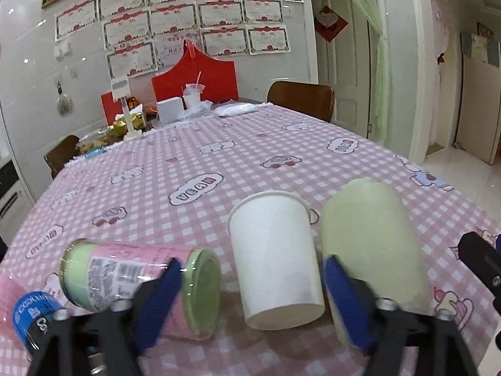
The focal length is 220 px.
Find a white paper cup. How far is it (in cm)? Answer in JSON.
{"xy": [275, 257], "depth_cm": 13.7}
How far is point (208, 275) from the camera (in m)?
0.146
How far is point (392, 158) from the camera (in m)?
0.354
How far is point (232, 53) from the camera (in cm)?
109.5
